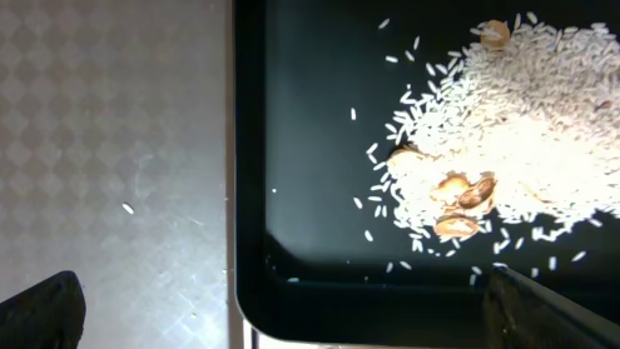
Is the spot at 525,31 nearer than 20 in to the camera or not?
yes
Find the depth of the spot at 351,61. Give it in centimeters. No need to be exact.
21 cm
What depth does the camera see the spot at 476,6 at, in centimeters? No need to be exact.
20 cm
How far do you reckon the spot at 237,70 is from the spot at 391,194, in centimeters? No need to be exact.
10 cm
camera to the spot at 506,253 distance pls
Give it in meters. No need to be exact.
0.23 m
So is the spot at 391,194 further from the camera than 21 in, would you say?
no
